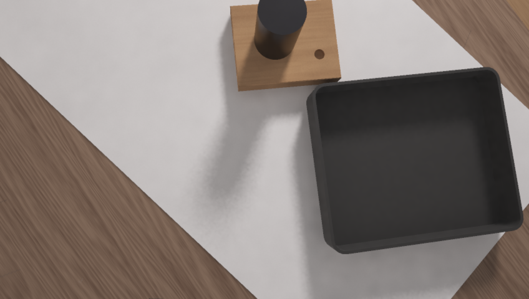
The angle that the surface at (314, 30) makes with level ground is 0 degrees.
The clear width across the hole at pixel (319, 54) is 0.8 cm.
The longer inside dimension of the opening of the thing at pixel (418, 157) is 13.5 cm.
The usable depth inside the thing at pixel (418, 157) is 2.1 cm.
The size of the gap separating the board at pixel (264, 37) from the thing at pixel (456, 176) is 0.5 cm.
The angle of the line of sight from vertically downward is 6 degrees.
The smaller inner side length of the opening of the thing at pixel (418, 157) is 11.4 cm.
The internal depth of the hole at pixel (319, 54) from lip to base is 0.4 cm.
